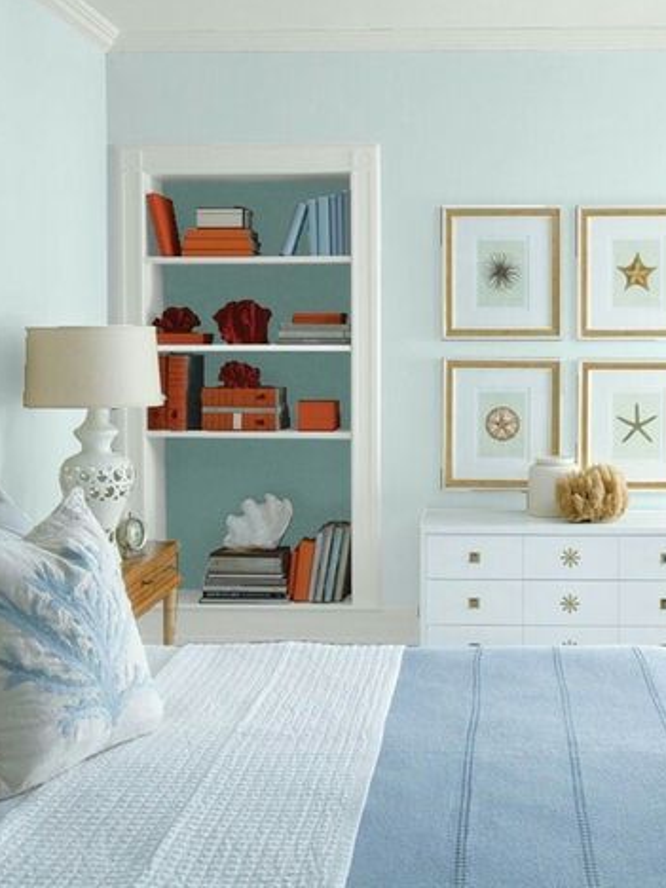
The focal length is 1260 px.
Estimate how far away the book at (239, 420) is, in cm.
476.2
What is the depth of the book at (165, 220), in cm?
478.1
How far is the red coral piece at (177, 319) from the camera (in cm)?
481.2
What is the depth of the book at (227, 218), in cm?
474.2
